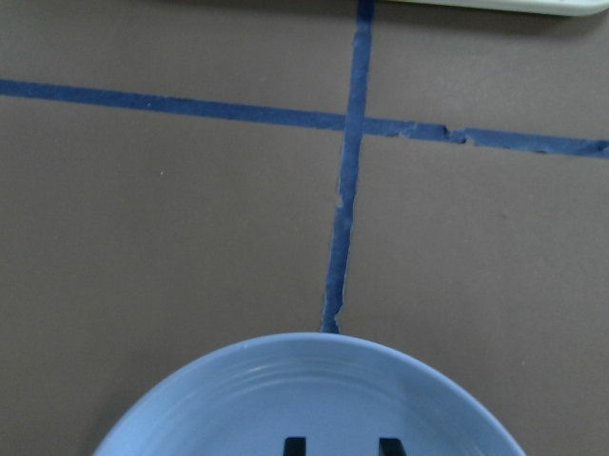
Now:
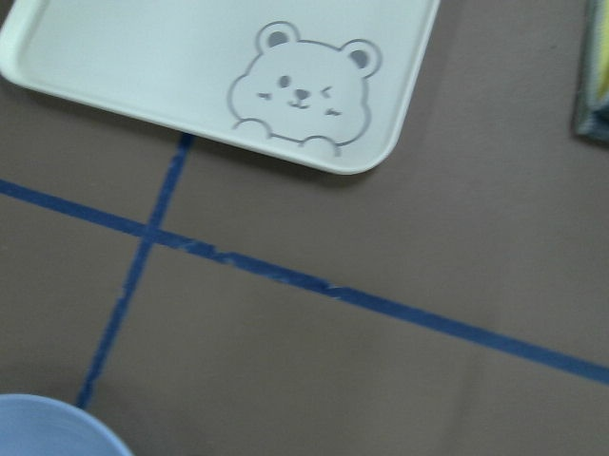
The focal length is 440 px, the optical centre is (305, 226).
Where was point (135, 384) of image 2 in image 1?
[391, 312]
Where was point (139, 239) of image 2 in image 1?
[343, 134]
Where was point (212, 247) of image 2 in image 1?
[441, 127]
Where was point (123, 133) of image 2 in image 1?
[285, 16]
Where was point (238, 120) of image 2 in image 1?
out of view
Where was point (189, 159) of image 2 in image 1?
[377, 32]
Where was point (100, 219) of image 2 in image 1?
[284, 119]
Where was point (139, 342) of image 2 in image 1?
[380, 258]
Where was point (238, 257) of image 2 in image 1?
[478, 133]
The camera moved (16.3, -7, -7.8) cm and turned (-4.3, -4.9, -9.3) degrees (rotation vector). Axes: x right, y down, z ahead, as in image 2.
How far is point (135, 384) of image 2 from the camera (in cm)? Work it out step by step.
Same point in image 1: (391, 312)
Lens distortion: small
Without the rotation = (391, 312) rotated by (4.3, 4.9, 9.3) degrees = (417, 295)
Parallax in x = 417 − 135 = 282 px
Pixels from centre = 417 − 305 = 112 px
Depth = (focal length × move right − pixels from centre × move ahead) / parallax = (440 × 16.3 − 112 × (-7.8)) / 282 = (7172 − (-873.6)) / 282 = 8045.6 / 282 = 28.5 cm
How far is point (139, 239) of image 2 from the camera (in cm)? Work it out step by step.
Same point in image 1: (343, 134)
Lens distortion: small
Without the rotation = (343, 134) rotated by (4.3, 4.9, 9.3) degrees = (400, 108)
Parallax in x = 400 − 139 = 261 px
Pixels from centre = 400 − 305 = 95 px
Depth = (focal length × move right − pixels from centre × move ahead) / parallax = (440 × 16.3 − 95 × (-7.8)) / 261 = (7172 − (-741)) / 261 = 7913 / 261 = 30.3 cm
